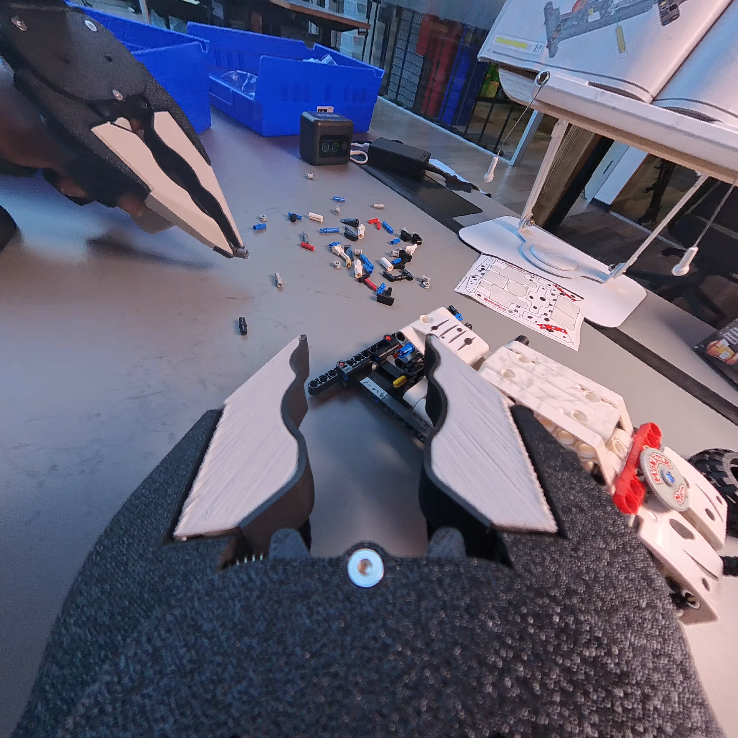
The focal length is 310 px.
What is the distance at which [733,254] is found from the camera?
1.518m

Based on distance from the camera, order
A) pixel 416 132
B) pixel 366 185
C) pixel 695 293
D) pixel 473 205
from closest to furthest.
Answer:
pixel 366 185
pixel 473 205
pixel 695 293
pixel 416 132

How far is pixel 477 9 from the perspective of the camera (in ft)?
10.878

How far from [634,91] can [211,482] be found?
422 millimetres

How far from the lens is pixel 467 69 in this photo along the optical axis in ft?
12.268

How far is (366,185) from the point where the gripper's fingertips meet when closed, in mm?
420

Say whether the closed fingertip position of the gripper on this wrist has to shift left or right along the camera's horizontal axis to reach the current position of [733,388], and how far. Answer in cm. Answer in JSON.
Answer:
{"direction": "right", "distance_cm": 36.4}

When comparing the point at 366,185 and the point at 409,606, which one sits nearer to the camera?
the point at 409,606

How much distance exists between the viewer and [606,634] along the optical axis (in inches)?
1.87

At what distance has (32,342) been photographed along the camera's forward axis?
0.652 feet

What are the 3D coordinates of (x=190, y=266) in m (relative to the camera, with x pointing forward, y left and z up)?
(0.277, 0.160, 0.092)

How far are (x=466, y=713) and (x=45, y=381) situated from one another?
25.4cm

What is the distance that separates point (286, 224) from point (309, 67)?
35.5cm

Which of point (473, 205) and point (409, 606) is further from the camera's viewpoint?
point (473, 205)

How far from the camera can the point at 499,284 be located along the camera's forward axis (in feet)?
1.145

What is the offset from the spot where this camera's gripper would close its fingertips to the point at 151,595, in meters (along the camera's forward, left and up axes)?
(-0.101, 0.036, -0.052)

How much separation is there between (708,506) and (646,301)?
378 mm

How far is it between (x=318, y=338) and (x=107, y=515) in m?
0.162

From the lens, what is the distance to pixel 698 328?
378mm

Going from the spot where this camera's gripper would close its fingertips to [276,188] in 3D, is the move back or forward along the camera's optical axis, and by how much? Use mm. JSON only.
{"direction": "forward", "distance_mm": 261}

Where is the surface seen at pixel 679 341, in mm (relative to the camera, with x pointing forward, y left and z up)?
(350, -351, 31)

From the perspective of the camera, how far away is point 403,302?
0.992 ft

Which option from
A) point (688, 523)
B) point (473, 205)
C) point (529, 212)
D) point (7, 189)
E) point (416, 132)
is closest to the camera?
point (688, 523)

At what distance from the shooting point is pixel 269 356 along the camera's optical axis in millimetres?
228

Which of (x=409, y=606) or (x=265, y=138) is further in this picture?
(x=265, y=138)

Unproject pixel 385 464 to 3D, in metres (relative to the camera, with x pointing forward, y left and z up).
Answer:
(0.191, -0.010, -0.059)

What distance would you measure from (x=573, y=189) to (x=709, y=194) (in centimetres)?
64.6
